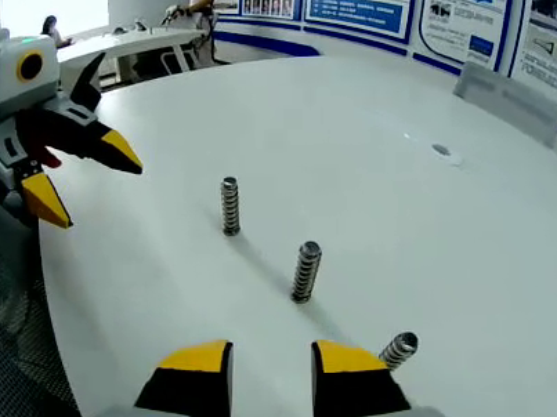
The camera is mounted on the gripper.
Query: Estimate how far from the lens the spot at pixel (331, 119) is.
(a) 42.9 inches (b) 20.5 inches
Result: b
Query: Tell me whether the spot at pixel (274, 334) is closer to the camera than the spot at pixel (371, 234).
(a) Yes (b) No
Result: a
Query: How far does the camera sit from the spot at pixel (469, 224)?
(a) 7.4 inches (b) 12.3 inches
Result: b
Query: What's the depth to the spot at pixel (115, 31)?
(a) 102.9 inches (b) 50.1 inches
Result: a
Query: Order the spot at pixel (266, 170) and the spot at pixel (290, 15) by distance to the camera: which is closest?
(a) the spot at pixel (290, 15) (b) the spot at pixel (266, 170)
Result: b
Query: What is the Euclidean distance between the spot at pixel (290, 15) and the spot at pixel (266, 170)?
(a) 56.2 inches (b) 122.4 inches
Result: b
